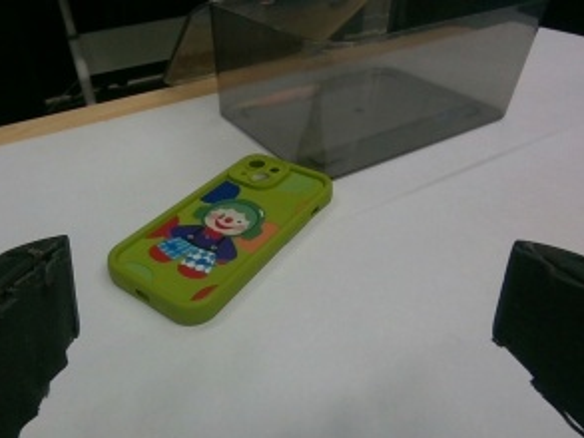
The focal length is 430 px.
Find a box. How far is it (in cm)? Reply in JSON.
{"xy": [357, 78], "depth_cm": 27.8}
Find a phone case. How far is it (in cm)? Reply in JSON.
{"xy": [184, 263], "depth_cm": 24.2}
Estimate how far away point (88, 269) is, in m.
0.257
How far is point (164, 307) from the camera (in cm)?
22.4
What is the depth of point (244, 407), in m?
0.187
